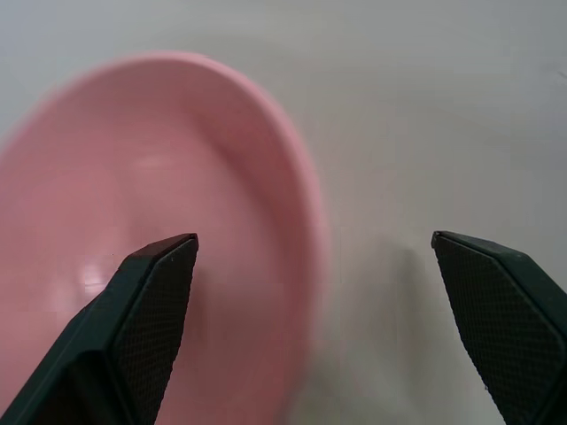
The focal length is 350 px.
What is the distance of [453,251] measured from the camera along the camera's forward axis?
93 millimetres

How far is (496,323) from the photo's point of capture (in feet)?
0.239

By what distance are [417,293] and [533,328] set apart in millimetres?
49

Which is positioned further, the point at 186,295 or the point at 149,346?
the point at 186,295

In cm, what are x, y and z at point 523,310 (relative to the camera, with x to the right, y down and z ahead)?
(4.5, 1.8, 6.5)

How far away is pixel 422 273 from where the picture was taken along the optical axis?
113mm

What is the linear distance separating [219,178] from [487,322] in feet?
0.340

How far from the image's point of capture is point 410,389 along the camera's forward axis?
0.104 metres

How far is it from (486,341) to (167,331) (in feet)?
0.231

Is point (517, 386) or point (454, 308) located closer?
point (517, 386)

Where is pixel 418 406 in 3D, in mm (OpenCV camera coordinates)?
(40, 57, 102)

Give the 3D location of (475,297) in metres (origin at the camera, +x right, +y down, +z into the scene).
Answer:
(0.045, 0.020, 0.081)

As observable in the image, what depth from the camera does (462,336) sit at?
8.7 centimetres

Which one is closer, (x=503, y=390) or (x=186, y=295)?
(x=503, y=390)

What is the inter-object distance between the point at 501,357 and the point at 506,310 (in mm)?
10

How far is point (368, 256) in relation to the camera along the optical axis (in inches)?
4.76

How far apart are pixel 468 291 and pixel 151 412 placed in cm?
7.6

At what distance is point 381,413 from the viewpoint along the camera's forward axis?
0.346 feet

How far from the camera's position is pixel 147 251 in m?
0.081

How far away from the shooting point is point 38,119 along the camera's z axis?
140mm

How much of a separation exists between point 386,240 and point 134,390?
0.292 feet
